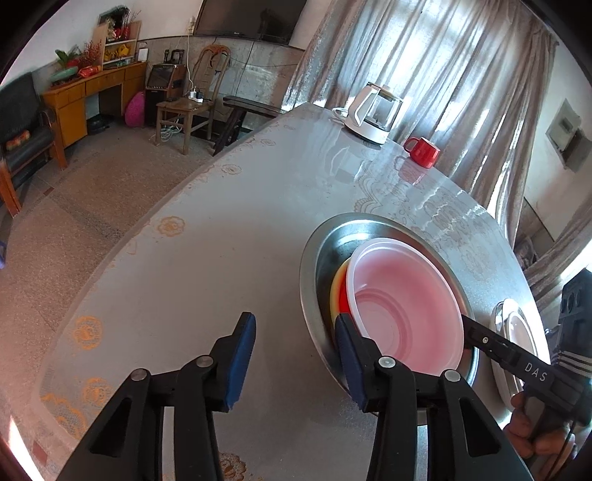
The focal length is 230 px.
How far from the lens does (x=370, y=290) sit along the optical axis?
179 mm

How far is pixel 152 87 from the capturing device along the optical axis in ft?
4.698

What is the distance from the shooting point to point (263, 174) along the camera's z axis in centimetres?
28.0

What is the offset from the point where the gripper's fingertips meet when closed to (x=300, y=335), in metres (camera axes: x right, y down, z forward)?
(0.005, 0.023, 0.033)

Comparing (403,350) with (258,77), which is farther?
(258,77)

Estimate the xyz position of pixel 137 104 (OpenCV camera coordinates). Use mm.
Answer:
(-1584, -1553, 1469)

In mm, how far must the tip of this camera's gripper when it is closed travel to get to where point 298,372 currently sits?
47

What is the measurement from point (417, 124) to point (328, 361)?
1.961m

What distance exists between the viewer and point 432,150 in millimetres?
577

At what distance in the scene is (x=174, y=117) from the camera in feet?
5.162

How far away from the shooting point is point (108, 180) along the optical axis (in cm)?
118.3

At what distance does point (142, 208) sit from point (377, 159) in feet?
4.355

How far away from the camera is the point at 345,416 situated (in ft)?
0.432

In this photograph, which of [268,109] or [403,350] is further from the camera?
[268,109]

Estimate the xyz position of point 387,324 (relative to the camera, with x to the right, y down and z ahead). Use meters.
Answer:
(0.077, 0.055, 0.172)

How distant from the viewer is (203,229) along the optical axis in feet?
0.640

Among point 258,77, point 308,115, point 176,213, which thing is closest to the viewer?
point 176,213

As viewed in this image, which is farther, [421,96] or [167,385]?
[421,96]

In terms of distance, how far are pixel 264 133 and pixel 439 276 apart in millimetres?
367

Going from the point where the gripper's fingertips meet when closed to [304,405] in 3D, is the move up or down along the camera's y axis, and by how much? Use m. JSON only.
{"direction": "down", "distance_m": 0.065}

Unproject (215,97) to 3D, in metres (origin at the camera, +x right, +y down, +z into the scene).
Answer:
(-0.711, -1.446, 1.571)

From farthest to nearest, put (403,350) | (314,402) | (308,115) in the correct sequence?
(308,115) > (403,350) > (314,402)

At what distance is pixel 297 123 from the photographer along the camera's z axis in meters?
0.464

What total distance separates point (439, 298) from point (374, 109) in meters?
0.554

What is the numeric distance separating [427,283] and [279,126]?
41.5 centimetres

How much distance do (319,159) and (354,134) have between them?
29.3 cm

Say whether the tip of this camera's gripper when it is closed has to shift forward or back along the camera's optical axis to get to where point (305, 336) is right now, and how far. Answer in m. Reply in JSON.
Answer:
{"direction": "forward", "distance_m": 0.033}
